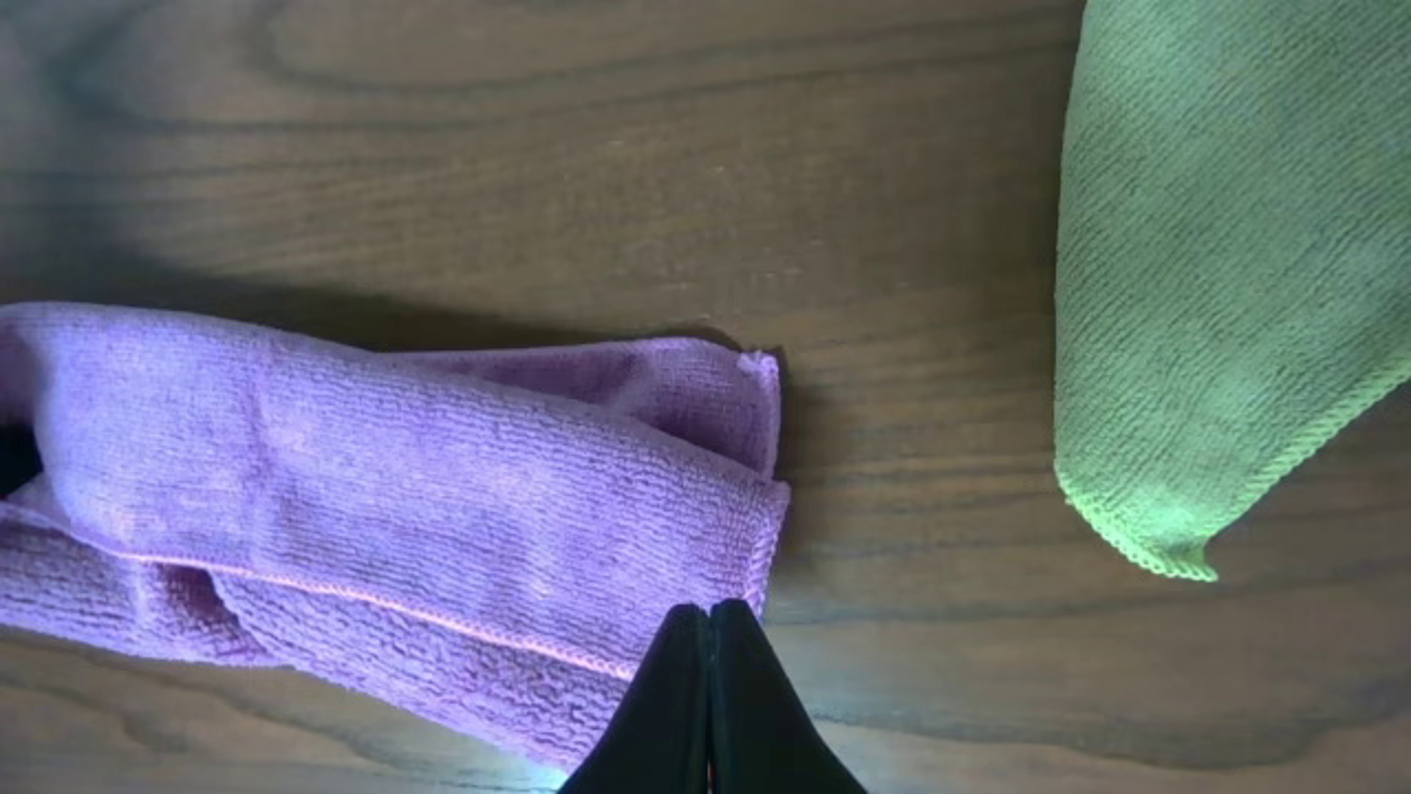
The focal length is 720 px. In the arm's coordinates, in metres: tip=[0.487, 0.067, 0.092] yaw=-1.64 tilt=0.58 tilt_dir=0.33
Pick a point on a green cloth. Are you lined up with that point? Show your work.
Green cloth: at (1237, 221)
Spot straight below the gripper: (794, 562)
Gap right in the picture ≈ 0.101 m
Gap up in the picture ≈ 0.079 m
Picture right, in the arm's axes = (cos(yaw), sin(yaw)) = (cos(-1.64), sin(-1.64)) = (-0.069, -0.998)
Picture up, in the arm's axes = (-sin(yaw), cos(yaw)) = (0.998, -0.069)
Move = gap right * picture right + gap up * picture up = 0.101 * (-0.069, -0.998) + 0.079 * (0.998, -0.069) = (0.072, -0.106) m
Goal = tip + move = (0.487, 0.067) + (0.072, -0.106) = (0.559, -0.039) m
Length of the move = sqrt(0.072^2 + (-0.106)^2) = 0.128 m
Lined up (within 0.02 m)? 0.128 >= 0.02, so no
